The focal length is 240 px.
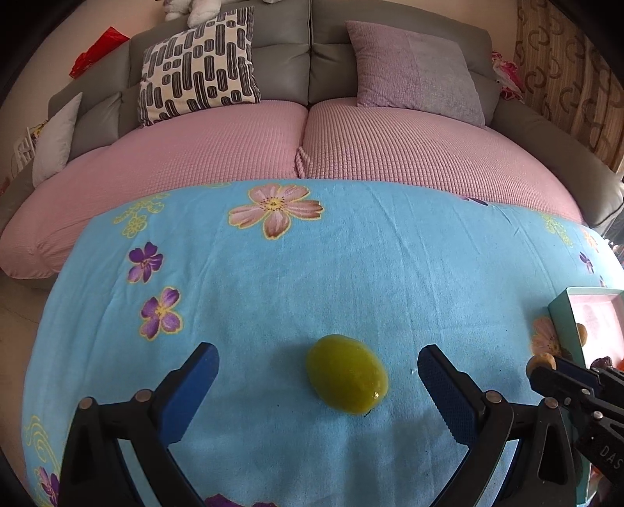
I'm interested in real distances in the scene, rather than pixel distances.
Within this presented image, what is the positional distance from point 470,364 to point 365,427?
8.8cm

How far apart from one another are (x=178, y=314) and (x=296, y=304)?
8.9 cm

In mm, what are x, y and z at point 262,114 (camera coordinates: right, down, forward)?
(-127, -375, 458)

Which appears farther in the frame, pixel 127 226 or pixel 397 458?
pixel 127 226

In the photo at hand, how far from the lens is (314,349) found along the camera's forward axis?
127 millimetres

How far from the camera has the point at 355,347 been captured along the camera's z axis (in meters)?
0.126

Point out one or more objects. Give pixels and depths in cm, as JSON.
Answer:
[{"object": "green-yellow fruit", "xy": [346, 379], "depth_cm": 11.3}, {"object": "pink-covered sofa", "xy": [304, 152], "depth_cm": 38.1}]

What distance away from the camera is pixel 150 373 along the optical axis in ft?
0.411

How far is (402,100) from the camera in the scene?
1.534 feet

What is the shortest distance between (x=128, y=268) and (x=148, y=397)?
172mm

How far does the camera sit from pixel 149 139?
1.308ft

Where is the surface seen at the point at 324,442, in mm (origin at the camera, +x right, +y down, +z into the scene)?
(5, 96, 112)

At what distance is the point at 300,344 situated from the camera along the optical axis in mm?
148

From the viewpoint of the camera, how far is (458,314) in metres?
0.161

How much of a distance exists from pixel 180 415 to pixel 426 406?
136 mm

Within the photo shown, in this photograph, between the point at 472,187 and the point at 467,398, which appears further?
the point at 472,187

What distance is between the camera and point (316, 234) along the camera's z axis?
0.664ft

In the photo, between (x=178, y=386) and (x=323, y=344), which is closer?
(x=178, y=386)
